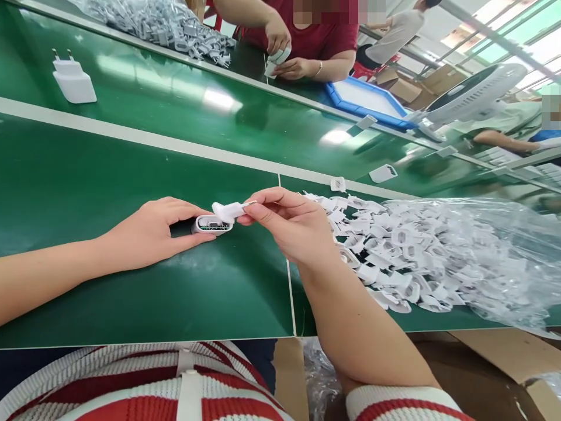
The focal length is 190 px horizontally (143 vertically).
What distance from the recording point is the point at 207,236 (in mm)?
225

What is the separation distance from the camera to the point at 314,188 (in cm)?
46.4

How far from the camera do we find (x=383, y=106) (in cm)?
96.8

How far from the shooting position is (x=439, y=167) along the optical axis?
201.3 centimetres

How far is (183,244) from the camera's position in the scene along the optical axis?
0.194 metres

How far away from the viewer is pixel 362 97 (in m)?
0.894

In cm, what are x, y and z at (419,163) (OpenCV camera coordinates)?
(103.9, -49.7, 188.6)

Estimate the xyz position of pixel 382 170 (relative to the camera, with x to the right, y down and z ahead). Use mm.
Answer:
(250, -140, 593)

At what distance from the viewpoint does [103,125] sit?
23.1cm

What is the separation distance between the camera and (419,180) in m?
2.078

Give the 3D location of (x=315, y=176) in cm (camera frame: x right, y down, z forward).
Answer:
(7.3, -10.4, 46.9)

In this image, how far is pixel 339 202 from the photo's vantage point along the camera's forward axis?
428 millimetres
